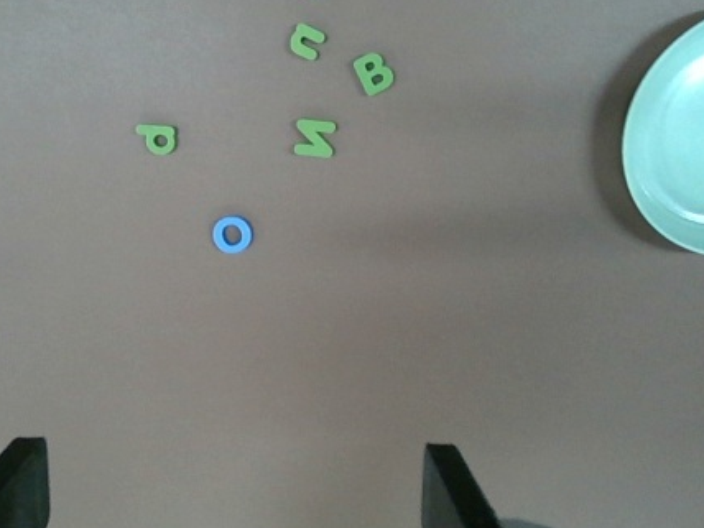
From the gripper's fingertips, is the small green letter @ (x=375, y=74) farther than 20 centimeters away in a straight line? Yes
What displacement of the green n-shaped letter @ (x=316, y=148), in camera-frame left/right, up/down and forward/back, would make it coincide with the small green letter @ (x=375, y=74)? 4.6 centimeters to the right; 5.7 centimeters up; 1.9 centimeters back
